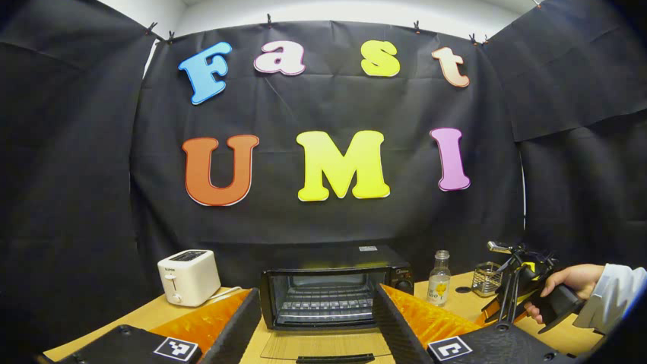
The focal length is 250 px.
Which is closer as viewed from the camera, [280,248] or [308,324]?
[308,324]

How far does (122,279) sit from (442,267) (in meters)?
1.101

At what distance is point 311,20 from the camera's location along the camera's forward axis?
1010mm

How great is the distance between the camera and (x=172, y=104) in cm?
86.6

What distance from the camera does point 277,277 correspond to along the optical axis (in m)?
0.513

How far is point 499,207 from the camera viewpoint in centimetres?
79.5

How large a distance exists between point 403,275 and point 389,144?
59.1cm

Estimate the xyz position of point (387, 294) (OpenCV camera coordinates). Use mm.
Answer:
(38, 76, 127)

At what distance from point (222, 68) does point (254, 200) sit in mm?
690

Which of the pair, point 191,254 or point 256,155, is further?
point 256,155

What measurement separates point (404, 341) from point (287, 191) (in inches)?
31.96

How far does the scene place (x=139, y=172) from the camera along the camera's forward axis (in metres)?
0.794

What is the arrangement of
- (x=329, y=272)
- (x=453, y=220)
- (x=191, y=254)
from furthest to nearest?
(x=453, y=220) → (x=191, y=254) → (x=329, y=272)

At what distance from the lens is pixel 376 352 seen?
14.71 inches

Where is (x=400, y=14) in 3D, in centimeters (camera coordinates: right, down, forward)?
(44.6, -109.2, 102.8)

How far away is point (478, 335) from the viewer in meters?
0.061

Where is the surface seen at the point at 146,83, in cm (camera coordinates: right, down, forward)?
(-81.6, -52.4, 81.6)

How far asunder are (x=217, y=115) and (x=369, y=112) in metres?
0.614

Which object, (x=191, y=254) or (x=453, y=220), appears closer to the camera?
(x=191, y=254)

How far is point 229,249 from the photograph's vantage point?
0.822 metres

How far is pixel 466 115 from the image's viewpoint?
2.849ft

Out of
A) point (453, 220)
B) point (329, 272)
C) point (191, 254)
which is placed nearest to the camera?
point (329, 272)

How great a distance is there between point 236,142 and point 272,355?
804mm
